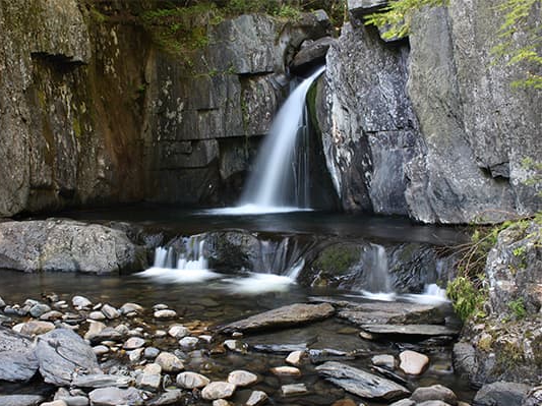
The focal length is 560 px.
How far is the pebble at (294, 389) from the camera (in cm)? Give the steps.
Endpoints: (280, 390), (307, 387)
Actual size ≈ 21.7 cm
Size in pixels = √((307 − 280)² + (390 − 387)²) = 27 px
Distance from the camera = focal length × actual size ÷ size in pixels = 560 × 21.7 ÷ 27 = 450.1 cm
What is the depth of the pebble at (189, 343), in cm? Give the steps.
Endpoints: (178, 342), (198, 341)
Actual size ≈ 20.5 cm
Size in pixels = √((198 − 178)² + (342 − 341)²) = 20 px
Distance from the camera = focal length × actual size ÷ size in pixels = 560 × 20.5 ÷ 20 = 574.0 cm
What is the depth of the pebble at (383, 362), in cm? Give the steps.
Endpoints: (370, 360), (396, 362)
Actual size ≈ 22.8 cm
Size in pixels = √((396 − 370)² + (362 − 360)²) = 26 px
Distance from the camera = focal length × actual size ÷ size in pixels = 560 × 22.8 ÷ 26 = 491.1 cm
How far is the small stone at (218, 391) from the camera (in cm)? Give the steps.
Endpoints: (200, 391), (235, 390)
Actual size ≈ 27.6 cm
Size in pixels = √((235 − 200)² + (391 − 390)²) = 35 px
Distance from the camera = focal length × actual size ÷ size in pixels = 560 × 27.6 ÷ 35 = 441.6 cm
